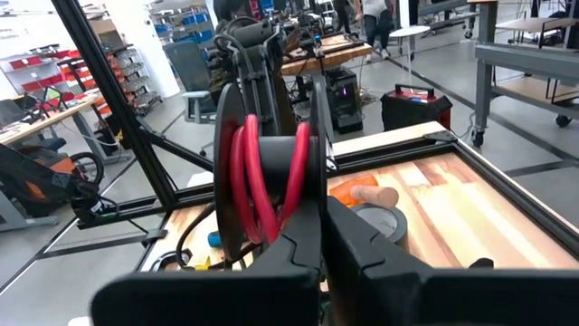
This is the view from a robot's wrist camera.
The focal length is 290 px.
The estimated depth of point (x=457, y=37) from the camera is 4.97 m.
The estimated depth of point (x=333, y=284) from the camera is 0.08 m.
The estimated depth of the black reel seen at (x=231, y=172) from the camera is 0.11 m.
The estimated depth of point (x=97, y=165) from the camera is 3.09 m.
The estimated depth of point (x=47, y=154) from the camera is 2.93 m.
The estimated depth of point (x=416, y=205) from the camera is 0.57 m.
